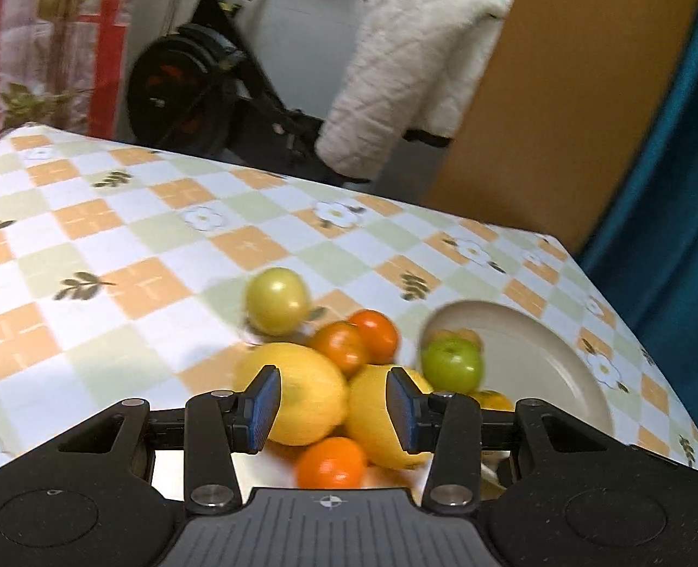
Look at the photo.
From where the picture was taken, the surface at (x=419, y=429) is about 10.3cm away.
Relative to the camera, the lemons at pixel (x=309, y=396) sits at a depth of 20.6cm.
The z-distance from the camera to the surface at (x=226, y=275) is 32.7cm.
Comparing the surface at (x=413, y=430) and the surface at (x=303, y=287), the more distant object is the surface at (x=303, y=287).
Along the camera's viewing axis, the surface at (x=492, y=281) is 46.6cm out.
